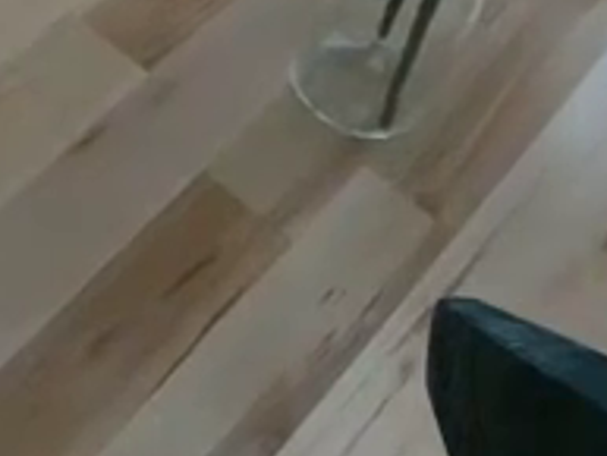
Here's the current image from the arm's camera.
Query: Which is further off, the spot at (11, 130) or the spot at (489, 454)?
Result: I'd go with the spot at (11, 130).
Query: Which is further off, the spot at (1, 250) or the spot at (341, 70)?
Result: I'd go with the spot at (341, 70).
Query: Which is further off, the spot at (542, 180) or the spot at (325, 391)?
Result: I'd go with the spot at (542, 180).
